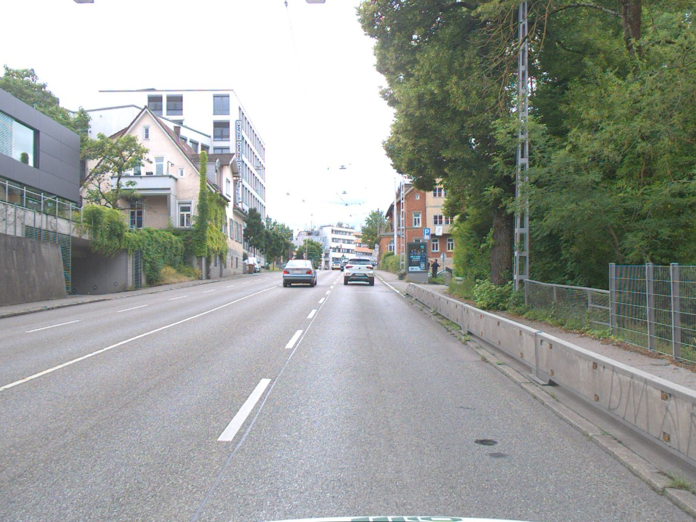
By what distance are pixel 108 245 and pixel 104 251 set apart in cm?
386

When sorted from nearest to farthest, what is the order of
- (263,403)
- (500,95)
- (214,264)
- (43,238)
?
(263,403), (500,95), (43,238), (214,264)

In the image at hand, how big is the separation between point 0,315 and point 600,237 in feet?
54.2

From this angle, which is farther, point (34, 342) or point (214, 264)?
point (214, 264)

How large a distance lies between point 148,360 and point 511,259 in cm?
1297

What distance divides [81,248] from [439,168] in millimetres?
24704

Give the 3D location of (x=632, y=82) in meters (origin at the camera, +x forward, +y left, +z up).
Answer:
(13.74, -5.64, 3.37)

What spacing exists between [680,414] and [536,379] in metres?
3.66

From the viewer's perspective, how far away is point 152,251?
44.8 metres

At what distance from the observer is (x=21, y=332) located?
51.7 ft

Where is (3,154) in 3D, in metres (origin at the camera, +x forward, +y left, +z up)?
(36.88, 17.81, 5.24)

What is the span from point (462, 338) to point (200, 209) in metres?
43.0

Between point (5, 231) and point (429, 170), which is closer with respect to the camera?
point (429, 170)

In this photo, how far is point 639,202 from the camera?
48.1 ft

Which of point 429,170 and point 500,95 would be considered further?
point 429,170

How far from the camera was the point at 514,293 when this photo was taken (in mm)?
18926

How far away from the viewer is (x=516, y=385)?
339 inches

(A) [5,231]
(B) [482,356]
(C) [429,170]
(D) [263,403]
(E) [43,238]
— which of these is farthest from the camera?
(E) [43,238]

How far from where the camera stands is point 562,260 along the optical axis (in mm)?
20528

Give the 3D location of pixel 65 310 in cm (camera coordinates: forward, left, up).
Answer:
(2362, 937, -156)

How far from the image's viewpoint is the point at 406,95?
18981 mm

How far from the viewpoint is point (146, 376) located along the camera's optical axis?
9093mm

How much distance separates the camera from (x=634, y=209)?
16.1m
